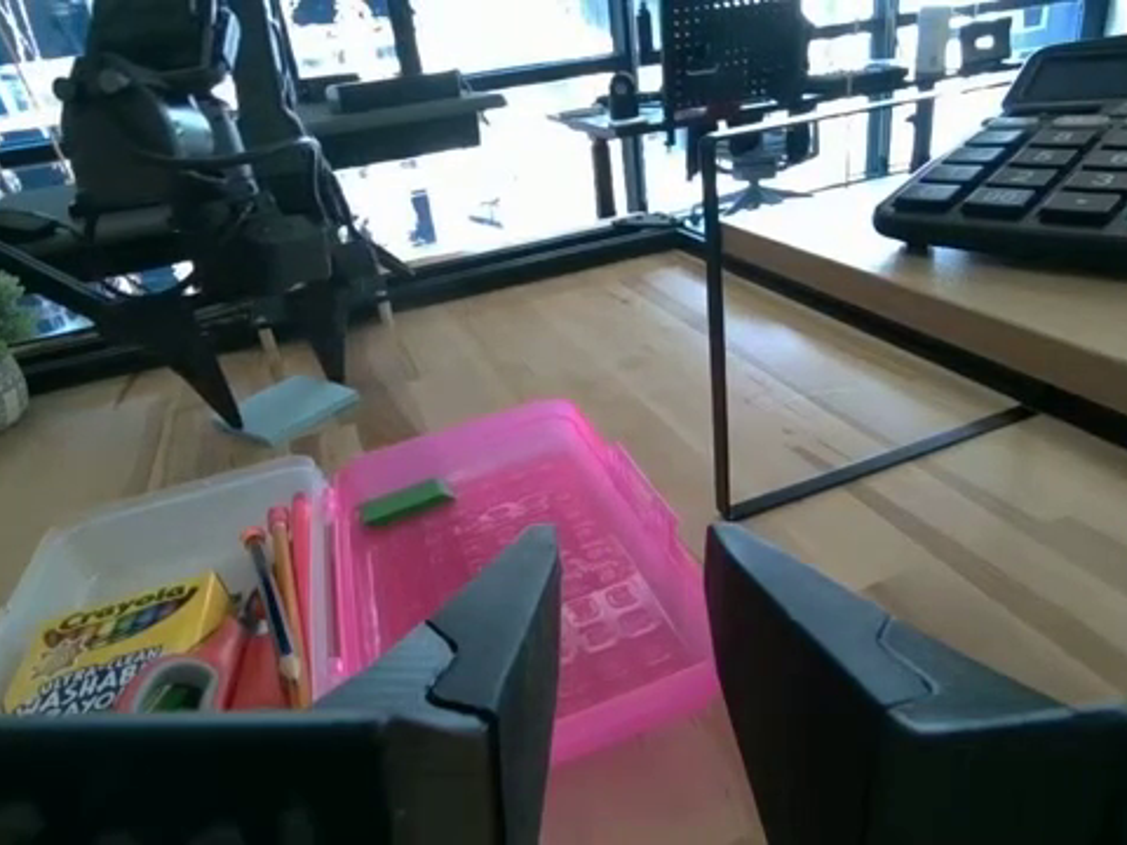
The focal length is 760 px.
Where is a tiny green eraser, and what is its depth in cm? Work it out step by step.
Position in the image: (428, 494)
Endpoints: (360, 519), (448, 488)
Apparent span = √((448 - 360)² + (519 - 488)²) = 93 px
Real span ≈ 4.9 cm
Depth = focal length × real span / apparent span = 760 × 4.9 / 93 = 40.0 cm
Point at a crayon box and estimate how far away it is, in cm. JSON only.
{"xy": [95, 646], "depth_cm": 29.6}
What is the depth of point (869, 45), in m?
3.146
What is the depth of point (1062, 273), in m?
0.212
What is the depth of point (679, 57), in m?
2.390
